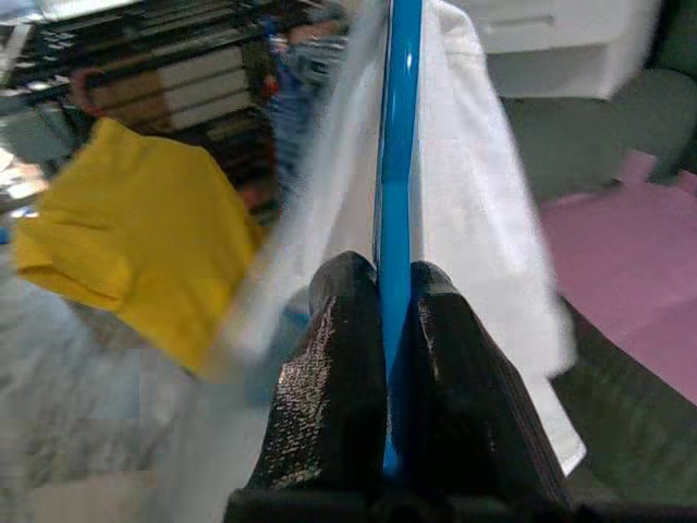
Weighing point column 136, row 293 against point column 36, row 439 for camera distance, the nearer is point column 136, row 293.
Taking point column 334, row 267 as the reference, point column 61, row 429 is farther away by 97.8 centimeters.
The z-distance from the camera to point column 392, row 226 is 8.5 centimeters.
